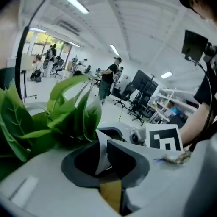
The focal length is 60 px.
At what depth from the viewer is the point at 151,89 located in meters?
2.293

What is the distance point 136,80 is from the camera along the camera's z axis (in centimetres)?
216.9

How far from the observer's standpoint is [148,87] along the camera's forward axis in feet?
7.246

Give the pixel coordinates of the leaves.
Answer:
[56, 120]

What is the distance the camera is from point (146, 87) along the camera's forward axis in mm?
2215

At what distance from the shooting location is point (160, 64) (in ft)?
7.660
